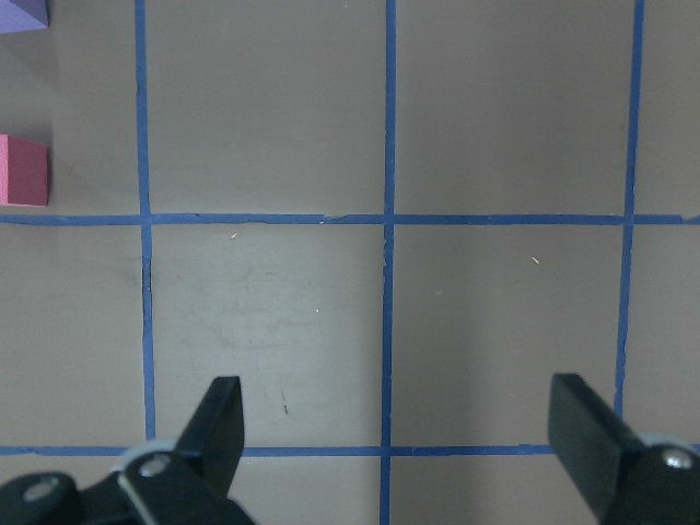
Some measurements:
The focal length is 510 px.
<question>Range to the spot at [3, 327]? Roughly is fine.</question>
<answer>511 millimetres</answer>
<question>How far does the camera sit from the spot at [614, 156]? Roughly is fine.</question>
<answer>507 millimetres</answer>
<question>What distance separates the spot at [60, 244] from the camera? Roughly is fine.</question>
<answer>506 millimetres</answer>
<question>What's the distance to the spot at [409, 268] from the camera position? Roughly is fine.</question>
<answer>513 millimetres</answer>
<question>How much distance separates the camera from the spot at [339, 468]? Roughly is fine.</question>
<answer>529 millimetres</answer>
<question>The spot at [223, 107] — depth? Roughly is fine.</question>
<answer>497 millimetres</answer>
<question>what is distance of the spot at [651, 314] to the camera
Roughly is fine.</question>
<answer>521 millimetres</answer>
